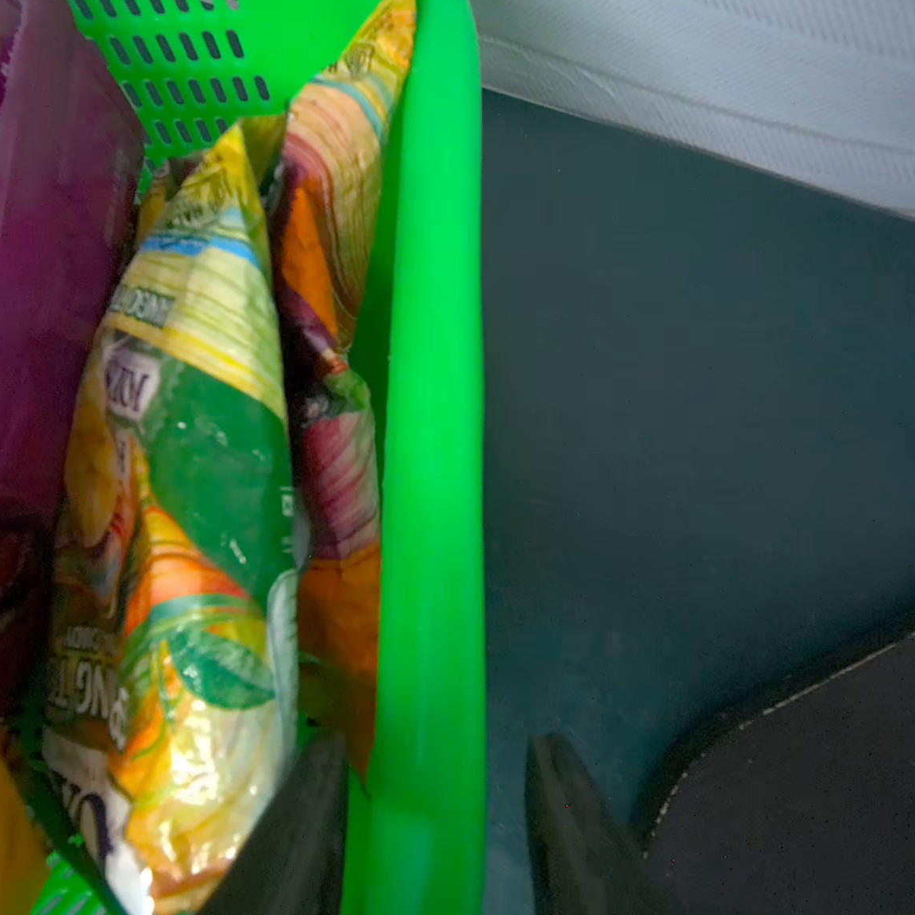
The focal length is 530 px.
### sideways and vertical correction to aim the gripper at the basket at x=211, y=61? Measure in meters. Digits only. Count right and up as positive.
-0.066, +0.119

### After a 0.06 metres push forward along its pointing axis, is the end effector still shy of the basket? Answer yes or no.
yes

